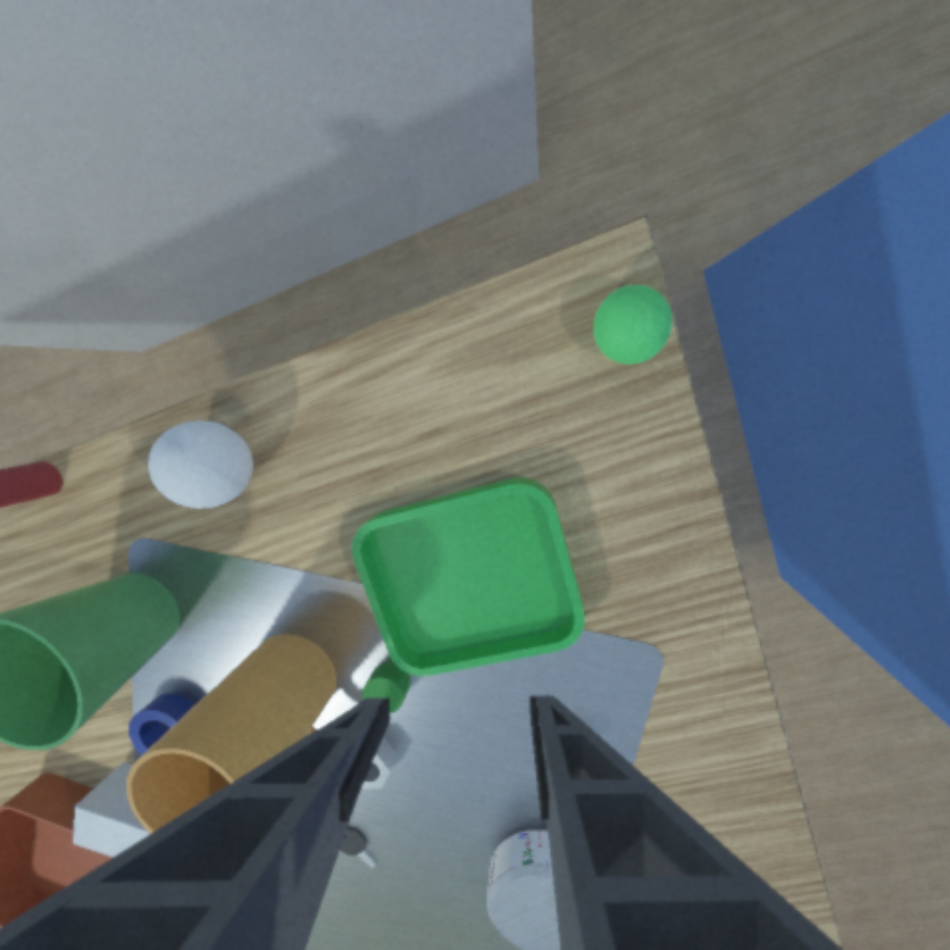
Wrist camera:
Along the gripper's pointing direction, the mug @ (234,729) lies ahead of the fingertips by 5.9 in.
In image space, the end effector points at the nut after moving down.
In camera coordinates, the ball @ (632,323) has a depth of 9.4 in.
